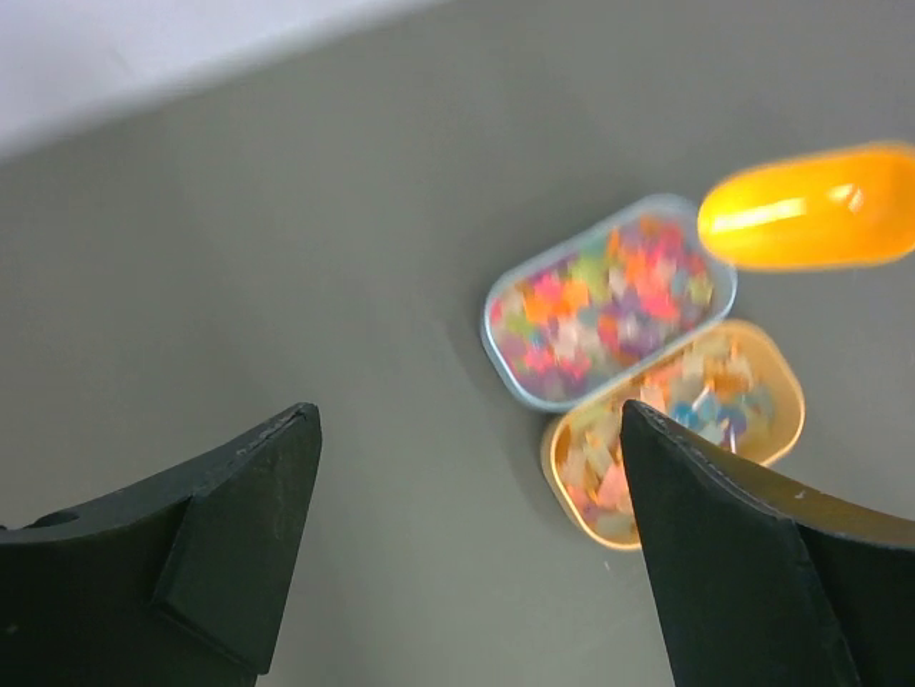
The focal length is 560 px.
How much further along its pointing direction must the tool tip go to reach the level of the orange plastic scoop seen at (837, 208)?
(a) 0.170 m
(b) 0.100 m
(a) 0.170 m
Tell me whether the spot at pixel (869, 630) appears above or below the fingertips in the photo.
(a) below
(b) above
(a) below
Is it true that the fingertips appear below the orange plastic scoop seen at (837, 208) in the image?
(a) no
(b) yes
(b) yes
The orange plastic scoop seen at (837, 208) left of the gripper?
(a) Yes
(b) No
(b) No
